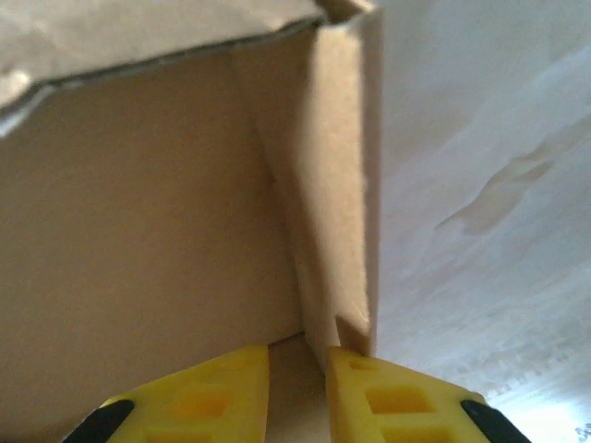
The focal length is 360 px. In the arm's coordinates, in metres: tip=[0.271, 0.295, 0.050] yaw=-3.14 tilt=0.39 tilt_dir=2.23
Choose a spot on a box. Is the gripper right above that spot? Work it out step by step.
Box: pixel (189, 145)
Spot straight below the gripper: (266, 243)
Offset right in the image ≈ -0.017 m
Offset up in the image ≈ 0.041 m
Image right, in the arm's axes = (cos(yaw), sin(yaw)) = (cos(-3.14), sin(-3.14)) = (-1.000, -0.002)
Image up, in the arm's axes = (-sin(yaw), cos(yaw)) = (0.002, -1.000)
Move = offset right × image right + offset up × image up = -0.017 × (-1.000, -0.002) + 0.041 × (0.002, -1.000) = (0.017, -0.041) m
Goal = tip + move = (0.271, 0.295) + (0.017, -0.041) = (0.288, 0.254) m
Distance to move = √(0.017² + (-0.041)²) = 0.044 m
Lined up (within 0.02 m)? 0.044 ≥ 0.02, so no
